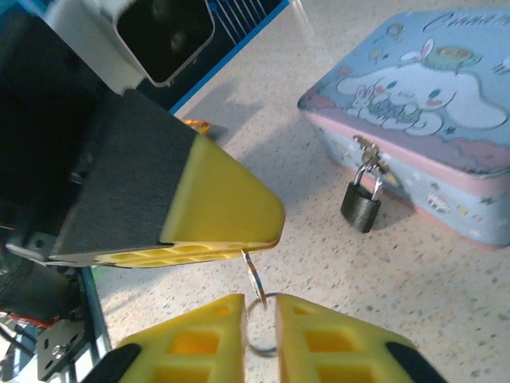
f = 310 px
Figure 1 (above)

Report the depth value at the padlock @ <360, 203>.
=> ~23.1 cm
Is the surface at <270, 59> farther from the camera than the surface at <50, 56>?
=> yes
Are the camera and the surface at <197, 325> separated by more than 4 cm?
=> yes
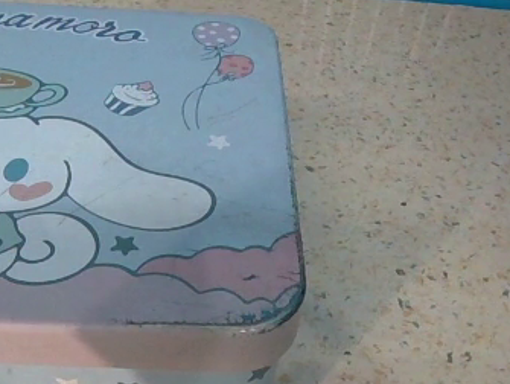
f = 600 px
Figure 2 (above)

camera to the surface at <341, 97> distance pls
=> ~31.6 cm
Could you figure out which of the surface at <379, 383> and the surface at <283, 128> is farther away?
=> the surface at <379, 383>
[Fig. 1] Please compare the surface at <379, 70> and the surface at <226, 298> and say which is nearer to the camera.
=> the surface at <226, 298>
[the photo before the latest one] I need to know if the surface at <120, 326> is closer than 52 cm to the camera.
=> yes
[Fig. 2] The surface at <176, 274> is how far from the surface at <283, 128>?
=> ~5.8 cm
